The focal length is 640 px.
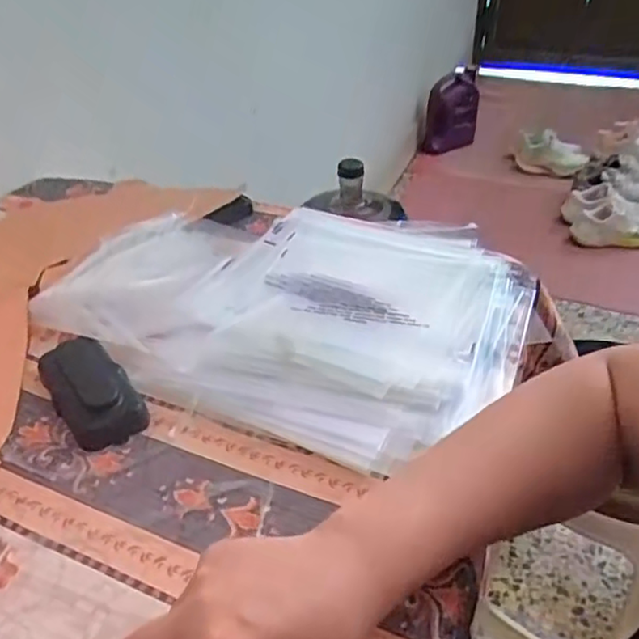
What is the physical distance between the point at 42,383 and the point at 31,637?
0.197m

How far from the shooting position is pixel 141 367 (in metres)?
0.489

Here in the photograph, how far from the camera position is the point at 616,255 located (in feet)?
6.019

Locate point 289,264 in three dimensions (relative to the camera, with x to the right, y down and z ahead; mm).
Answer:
(-27, -51, 589)

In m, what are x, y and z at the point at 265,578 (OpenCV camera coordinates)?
(-0.024, 0.118, 0.292)

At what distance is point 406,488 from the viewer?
0.332 m

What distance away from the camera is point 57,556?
14.89 inches

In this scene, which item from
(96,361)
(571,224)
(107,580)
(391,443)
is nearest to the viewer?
(107,580)

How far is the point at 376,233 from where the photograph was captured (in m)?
0.646

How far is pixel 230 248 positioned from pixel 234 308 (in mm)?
93

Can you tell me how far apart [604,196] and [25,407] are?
6.249ft

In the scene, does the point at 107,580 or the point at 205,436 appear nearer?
the point at 107,580

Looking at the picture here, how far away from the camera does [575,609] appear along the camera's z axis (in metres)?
1.056

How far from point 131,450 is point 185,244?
21.2 centimetres

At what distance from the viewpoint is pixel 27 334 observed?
1.729 feet

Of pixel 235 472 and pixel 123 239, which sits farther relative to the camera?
pixel 123 239

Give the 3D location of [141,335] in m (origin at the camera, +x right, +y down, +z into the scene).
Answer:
(-0.140, 0.012, 0.503)

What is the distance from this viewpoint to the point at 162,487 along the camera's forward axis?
1.363ft

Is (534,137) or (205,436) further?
(534,137)

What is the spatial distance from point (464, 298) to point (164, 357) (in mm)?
252

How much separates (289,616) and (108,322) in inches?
11.97

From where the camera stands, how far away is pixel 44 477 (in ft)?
1.387

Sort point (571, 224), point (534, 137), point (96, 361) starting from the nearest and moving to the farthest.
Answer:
point (96, 361) < point (571, 224) < point (534, 137)
